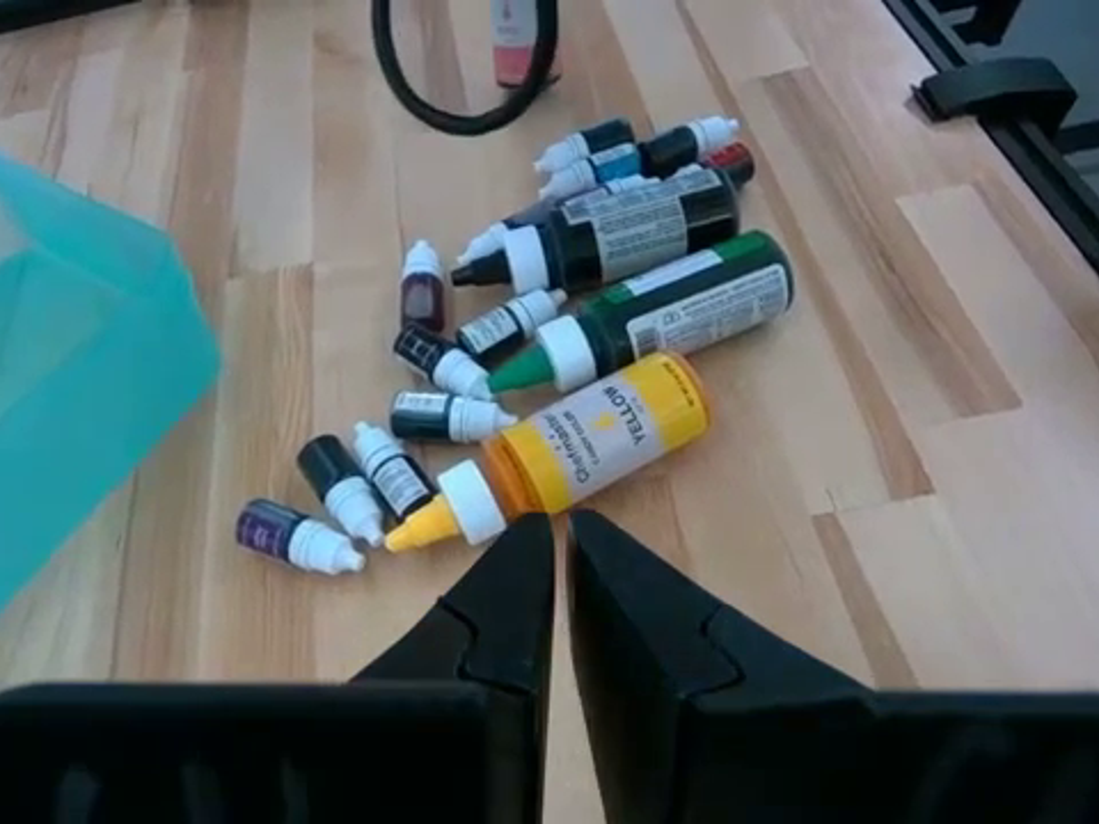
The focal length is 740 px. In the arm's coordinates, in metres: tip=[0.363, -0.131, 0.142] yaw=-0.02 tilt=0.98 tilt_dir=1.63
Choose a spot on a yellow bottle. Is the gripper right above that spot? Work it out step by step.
Yellow bottle: at (552, 458)
Where the gripper would land: (586, 758)
Gap right in the image ≈ -0.004 m
Gap up in the image ≈ 0.085 m
Image right, in the arm's axes = (cos(yaw), sin(yaw)) = (cos(-0.02), sin(-0.02)) = (1.000, -0.020)
Image up, in the arm's axes = (-sin(yaw), cos(yaw)) = (0.020, 1.000)
Move = gap right × image right + gap up × image up = -0.004 × (1.000, -0.020) + 0.085 × (0.020, 1.000) = (-0.002, 0.085) m
Goal = tip + move = (0.363, -0.131) + (-0.002, 0.085) = (0.361, -0.046) m
Length of the move = √((-0.002)² + 0.085²) = 0.085 m
Lined up (within 0.02 m)? 0.085 ≥ 0.02, so no
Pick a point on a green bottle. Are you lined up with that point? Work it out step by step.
Green bottle: at (681, 307)
Where the gripper would land: (586, 758)
Gap right in the image ≈ 0.046 m
Gap up in the image ≈ 0.144 m
Image right, in the arm's axes = (cos(yaw), sin(yaw)) = (cos(-0.02), sin(-0.02)) = (1.000, -0.020)
Image up, in the arm's axes = (-sin(yaw), cos(yaw)) = (0.020, 1.000)
Move = gap right × image right + gap up × image up = 0.046 × (1.000, -0.020) + 0.144 × (0.020, 1.000) = (0.049, 0.143) m
Goal = tip + move = (0.363, -0.131) + (0.049, 0.143) = (0.412, 0.012) m
Length of the move = √(0.049² + 0.143²) = 0.151 m
Lined up (within 0.02 m)? 0.151 ≥ 0.02, so no
